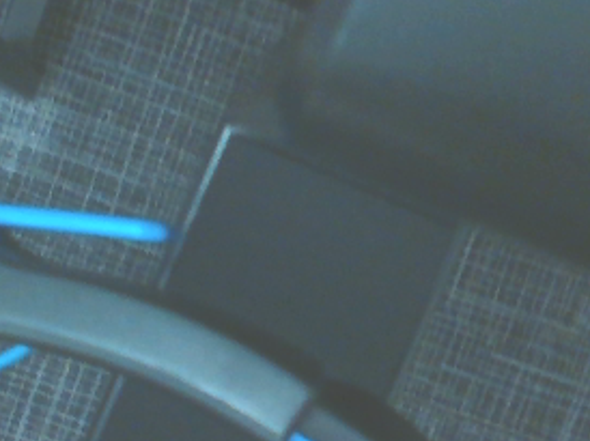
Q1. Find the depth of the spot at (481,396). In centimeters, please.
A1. Somewhere near 83 centimeters.

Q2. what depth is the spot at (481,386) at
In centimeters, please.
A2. Depth: 83 centimeters.

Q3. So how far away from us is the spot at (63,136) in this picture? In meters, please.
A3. That's 0.81 meters.

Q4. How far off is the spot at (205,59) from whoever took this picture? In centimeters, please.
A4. 82 centimeters or so.

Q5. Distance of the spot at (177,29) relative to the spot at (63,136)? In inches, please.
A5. Straight line: 4 inches.

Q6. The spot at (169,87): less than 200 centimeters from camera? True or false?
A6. true

